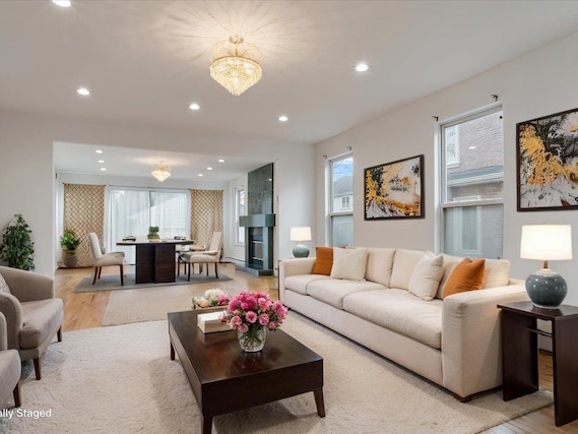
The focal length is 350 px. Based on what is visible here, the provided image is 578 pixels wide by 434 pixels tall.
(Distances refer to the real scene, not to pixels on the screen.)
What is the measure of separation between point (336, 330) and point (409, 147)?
2637 millimetres

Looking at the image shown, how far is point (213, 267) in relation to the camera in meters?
9.37

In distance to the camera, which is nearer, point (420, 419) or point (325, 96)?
point (420, 419)

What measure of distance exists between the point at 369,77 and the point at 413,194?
162 centimetres

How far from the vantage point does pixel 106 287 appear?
6079mm

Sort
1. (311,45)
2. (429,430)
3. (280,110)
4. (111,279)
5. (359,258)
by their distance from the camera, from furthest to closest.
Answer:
(111,279) → (280,110) → (359,258) → (311,45) → (429,430)

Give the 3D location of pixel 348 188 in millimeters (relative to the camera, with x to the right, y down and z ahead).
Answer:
(1053, -503, 6124)

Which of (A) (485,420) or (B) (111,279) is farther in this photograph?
(B) (111,279)

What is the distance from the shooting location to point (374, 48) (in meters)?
3.14

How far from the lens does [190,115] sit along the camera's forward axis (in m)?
5.02

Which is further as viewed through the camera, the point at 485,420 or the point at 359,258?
the point at 359,258

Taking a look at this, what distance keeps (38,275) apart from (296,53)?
3147mm

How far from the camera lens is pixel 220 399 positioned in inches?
68.6

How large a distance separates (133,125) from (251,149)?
6.62ft

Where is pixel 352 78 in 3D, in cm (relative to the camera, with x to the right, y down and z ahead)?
(70, -152, 381)

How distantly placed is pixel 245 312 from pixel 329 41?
2368mm

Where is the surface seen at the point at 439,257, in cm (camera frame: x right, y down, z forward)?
(134, 36, 312)

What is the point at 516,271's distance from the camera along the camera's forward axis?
3.37 metres

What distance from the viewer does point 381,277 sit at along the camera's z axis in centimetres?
381

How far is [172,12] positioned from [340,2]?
4.04 feet

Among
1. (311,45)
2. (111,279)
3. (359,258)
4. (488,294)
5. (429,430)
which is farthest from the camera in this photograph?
(111,279)

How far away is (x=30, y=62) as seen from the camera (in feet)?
10.8

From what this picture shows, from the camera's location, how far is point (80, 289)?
5.91 metres
